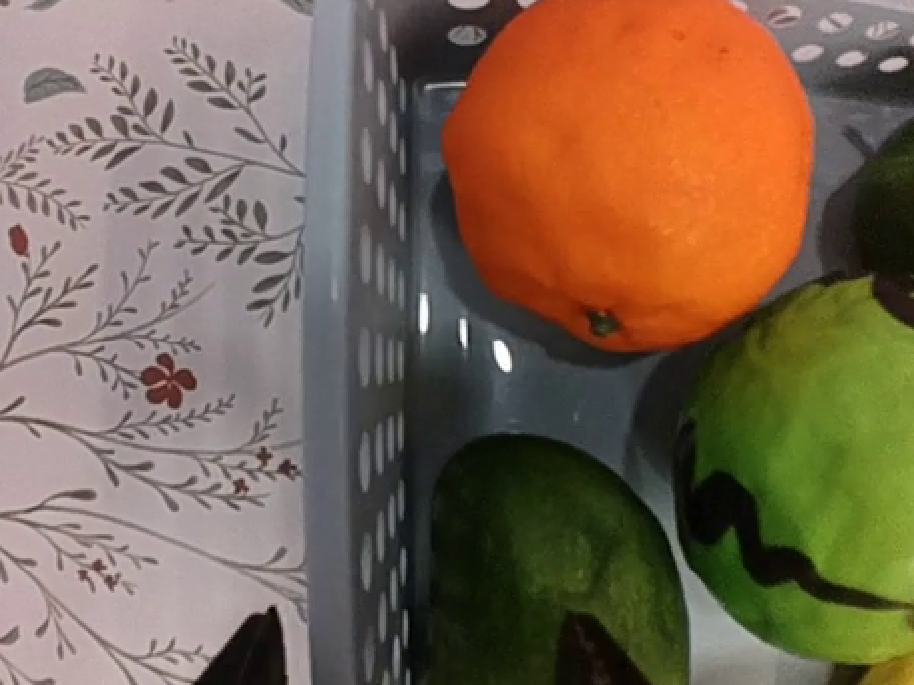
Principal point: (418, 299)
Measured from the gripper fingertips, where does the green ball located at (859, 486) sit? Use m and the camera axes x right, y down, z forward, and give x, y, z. (0.066, -0.024, -0.008)
